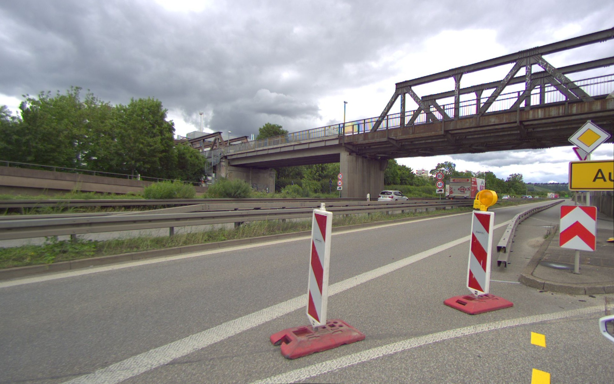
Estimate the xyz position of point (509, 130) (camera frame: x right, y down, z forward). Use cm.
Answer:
(1519, -442, 2354)

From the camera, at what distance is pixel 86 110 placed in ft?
122

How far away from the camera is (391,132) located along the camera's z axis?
1100 inches

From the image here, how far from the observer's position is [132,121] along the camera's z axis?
3832cm

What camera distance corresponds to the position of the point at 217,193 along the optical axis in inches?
802

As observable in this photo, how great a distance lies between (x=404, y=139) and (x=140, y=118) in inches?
1372

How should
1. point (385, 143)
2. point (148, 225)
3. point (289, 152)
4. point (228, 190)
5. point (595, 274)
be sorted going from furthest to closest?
point (289, 152) > point (385, 143) > point (228, 190) > point (148, 225) > point (595, 274)

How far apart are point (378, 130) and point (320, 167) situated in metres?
46.4

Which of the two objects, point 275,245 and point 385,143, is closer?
point 275,245

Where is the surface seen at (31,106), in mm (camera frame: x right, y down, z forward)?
(-33014, -9787, 38075)

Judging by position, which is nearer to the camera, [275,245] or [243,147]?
[275,245]

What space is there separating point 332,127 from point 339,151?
3642 millimetres

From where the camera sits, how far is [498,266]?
6.58 metres

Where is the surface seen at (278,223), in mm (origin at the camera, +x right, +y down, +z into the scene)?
(-909, 978, 10168)

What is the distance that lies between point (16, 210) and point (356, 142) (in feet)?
86.7

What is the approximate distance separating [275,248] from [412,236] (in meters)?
4.96

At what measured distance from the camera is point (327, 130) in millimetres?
33806

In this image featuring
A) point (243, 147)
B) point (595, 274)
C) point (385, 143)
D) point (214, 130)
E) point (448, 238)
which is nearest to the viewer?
point (595, 274)

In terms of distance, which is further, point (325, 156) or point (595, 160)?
point (325, 156)

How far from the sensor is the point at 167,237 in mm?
8293

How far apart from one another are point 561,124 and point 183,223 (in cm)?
2716

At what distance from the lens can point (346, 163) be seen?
106 ft

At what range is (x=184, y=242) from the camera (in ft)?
24.7
